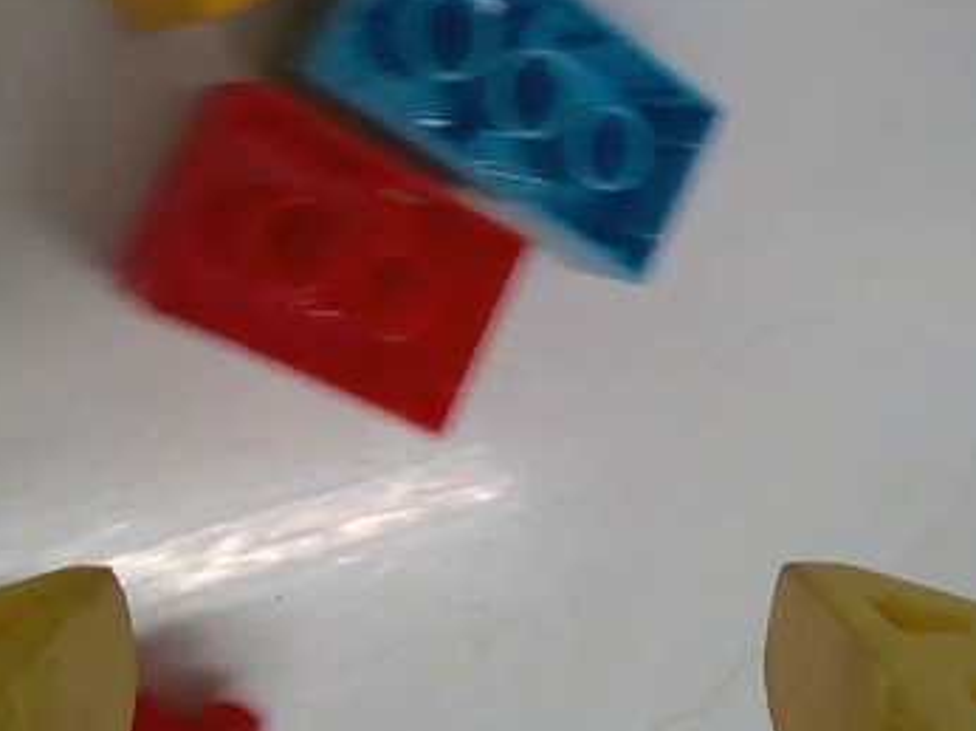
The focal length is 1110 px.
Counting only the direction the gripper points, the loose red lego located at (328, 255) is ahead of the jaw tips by 2.4 in.
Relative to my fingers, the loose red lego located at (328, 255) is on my left.
